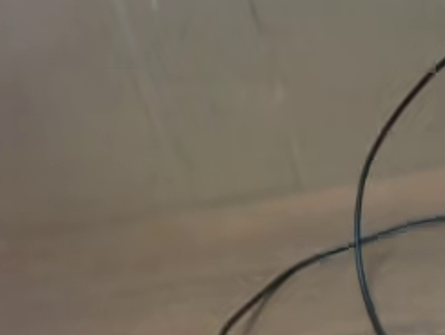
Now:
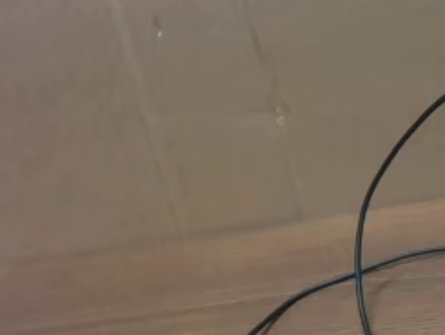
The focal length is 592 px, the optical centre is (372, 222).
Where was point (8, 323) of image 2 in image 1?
[6, 295]
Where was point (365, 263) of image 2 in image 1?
[365, 232]
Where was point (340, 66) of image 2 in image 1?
[338, 31]
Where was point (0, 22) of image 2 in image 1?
out of view
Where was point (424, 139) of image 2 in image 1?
[424, 106]
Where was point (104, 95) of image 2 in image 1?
[97, 63]
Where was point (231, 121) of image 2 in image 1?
[228, 89]
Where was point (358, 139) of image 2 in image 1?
[357, 107]
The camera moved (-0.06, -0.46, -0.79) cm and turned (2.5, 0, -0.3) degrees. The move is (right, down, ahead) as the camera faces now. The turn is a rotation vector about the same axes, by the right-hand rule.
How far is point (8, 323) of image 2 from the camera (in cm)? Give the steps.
Match in image 1: (6, 295)
Lens distortion: too large to triangulate
Estimated depth: about 58.6 cm
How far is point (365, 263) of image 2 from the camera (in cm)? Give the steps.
Match in image 1: (365, 232)
Lens distortion: small
Corrected for the turn = (365, 232) rotated by (-2.5, 0, 0.3) degrees = (365, 258)
Shift in y = 258 - 263 = -5 px, too small to triangulate
Estimated depth: about 53.7 cm
